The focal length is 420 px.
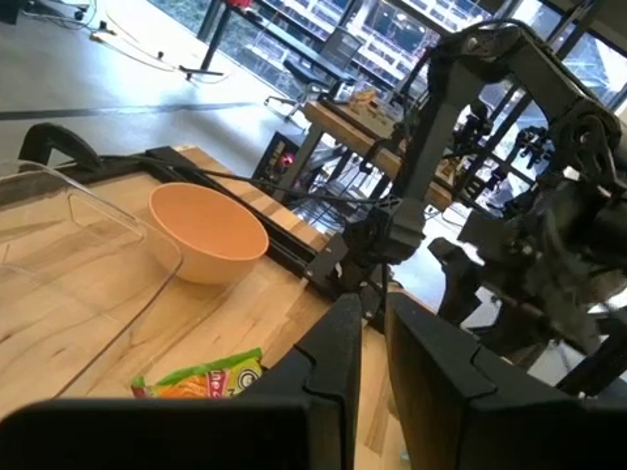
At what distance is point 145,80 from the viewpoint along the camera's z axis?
3576 mm

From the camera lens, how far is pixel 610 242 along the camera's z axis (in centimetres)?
34.8

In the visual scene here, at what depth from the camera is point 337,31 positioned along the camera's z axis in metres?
4.107

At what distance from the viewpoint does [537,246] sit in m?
0.360

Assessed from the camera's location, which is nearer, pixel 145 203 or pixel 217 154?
pixel 145 203

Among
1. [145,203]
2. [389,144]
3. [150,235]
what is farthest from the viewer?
[389,144]

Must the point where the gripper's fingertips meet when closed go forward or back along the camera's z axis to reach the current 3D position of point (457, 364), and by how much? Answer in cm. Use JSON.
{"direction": "back", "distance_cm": 4.2}

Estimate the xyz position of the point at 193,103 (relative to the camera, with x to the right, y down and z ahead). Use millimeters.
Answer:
(-1016, -1121, 3695)

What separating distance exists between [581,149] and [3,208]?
1.934 feet

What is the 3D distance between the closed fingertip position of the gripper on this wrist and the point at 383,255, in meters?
0.495

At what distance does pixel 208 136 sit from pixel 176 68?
1357mm

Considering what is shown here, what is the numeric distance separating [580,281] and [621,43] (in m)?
4.606

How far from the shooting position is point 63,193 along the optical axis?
540mm

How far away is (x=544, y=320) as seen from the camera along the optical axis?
0.343m

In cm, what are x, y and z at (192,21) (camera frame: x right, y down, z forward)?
(-128.0, -227.5, 459.8)

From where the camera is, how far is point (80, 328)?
400mm

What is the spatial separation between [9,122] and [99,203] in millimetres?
2078

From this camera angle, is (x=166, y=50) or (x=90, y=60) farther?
(x=166, y=50)

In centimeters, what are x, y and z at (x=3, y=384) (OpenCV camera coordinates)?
(-23.1, 11.2, 32.8)

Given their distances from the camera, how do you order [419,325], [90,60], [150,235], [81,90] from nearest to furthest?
[419,325]
[150,235]
[81,90]
[90,60]

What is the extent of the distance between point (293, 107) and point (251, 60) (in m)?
0.659

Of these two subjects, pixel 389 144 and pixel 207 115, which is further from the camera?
pixel 207 115

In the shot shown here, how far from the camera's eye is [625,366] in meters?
0.548

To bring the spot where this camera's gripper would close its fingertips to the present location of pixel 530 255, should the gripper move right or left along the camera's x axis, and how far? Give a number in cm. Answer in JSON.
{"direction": "right", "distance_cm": 17.2}

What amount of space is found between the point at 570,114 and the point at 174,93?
3710 mm

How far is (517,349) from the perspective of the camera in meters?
0.369

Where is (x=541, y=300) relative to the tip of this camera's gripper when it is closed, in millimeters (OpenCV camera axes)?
(177, 36, 238)
